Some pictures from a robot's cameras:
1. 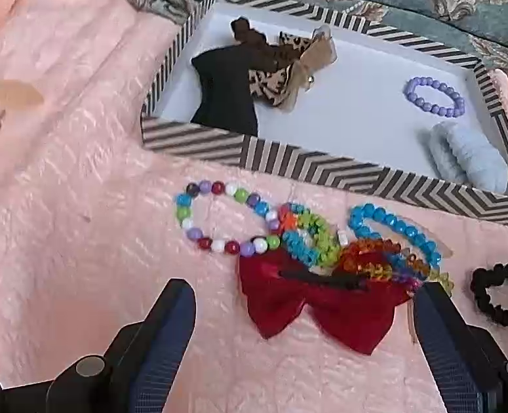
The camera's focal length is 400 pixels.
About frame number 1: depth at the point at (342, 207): 29.7 centimetres.
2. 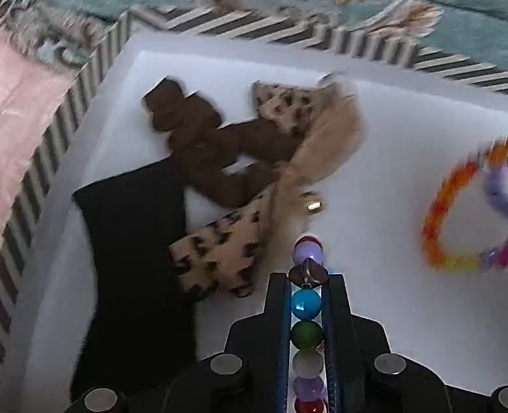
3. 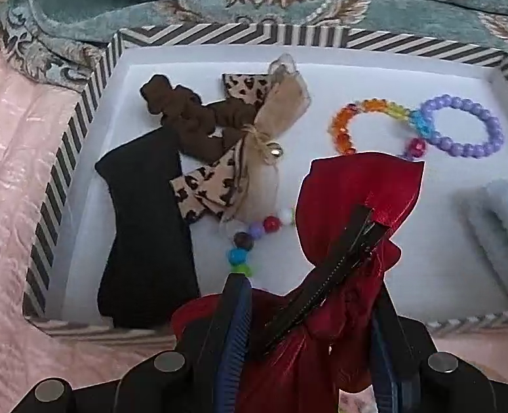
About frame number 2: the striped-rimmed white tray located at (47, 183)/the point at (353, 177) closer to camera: The striped-rimmed white tray located at (47, 183).
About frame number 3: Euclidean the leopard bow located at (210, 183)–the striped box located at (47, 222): 9.3 centimetres.
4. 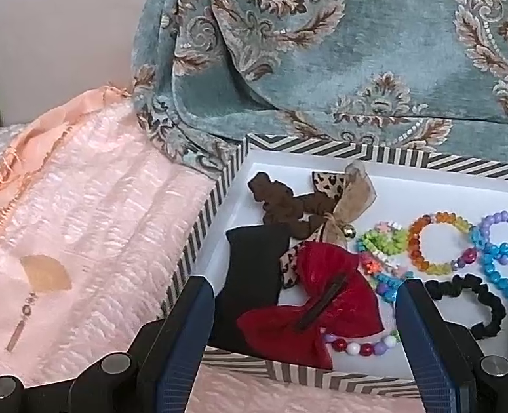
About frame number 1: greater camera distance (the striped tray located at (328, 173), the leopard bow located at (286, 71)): The leopard bow.
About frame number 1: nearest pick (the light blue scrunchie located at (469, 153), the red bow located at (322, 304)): The red bow.
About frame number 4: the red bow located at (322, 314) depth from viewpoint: 25.9 centimetres.
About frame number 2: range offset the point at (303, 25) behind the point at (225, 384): 14.2 centimetres.
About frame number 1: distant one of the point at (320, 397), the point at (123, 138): The point at (123, 138).
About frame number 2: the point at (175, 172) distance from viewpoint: 16.4 centimetres.
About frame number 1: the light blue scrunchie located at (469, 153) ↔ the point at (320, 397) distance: 23.1 centimetres.
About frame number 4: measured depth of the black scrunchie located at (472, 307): 27.0 centimetres.
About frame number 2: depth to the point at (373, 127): 22.4 centimetres.
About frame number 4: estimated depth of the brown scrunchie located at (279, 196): 33.7 centimetres.
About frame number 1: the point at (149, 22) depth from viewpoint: 40.4 centimetres.
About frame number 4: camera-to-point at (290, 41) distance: 43.6 centimetres.
